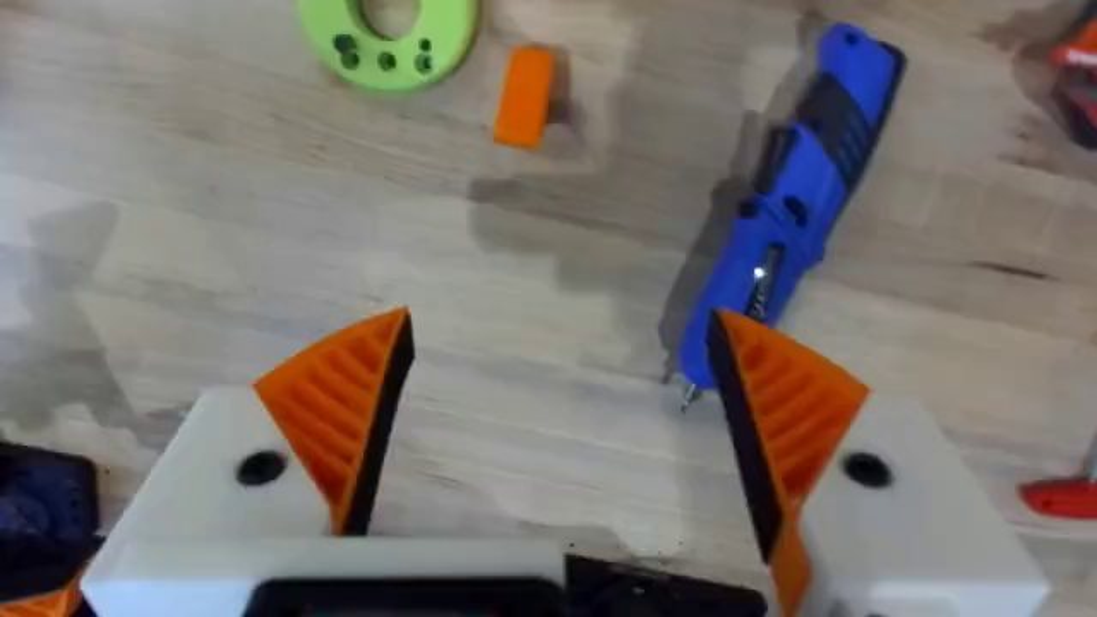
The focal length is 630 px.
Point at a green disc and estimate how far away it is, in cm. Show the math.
Location: (401, 65)
Edge pixels: (314, 45), (470, 45)
Size in the image = 470 - 314 = 156 px
Physical size ≈ 7.9 cm
Depth = focal length × physical size / size in the image = 630 × 7.9 / 156 = 31.9 cm
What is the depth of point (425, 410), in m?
0.422
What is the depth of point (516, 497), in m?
0.449
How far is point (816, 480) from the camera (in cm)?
11.3
